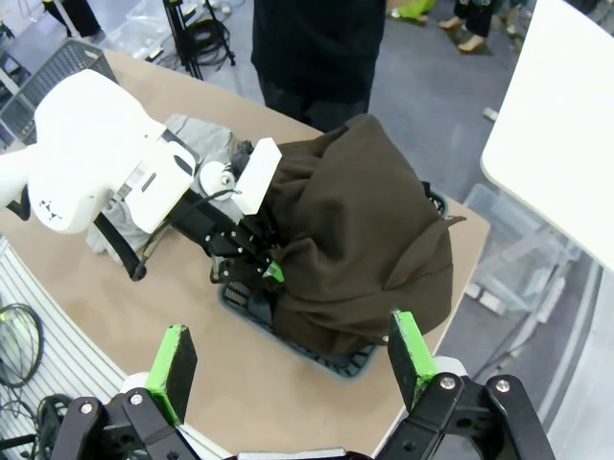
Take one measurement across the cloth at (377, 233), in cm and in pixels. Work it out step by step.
Real span ≈ 20.0 cm
Edge pixels: (282, 240), (447, 228)
Span in the image = √((447 - 282)² + (240 - 228)²) = 165 px
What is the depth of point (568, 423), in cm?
106.0
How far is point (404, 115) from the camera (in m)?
1.75
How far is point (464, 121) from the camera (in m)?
1.74
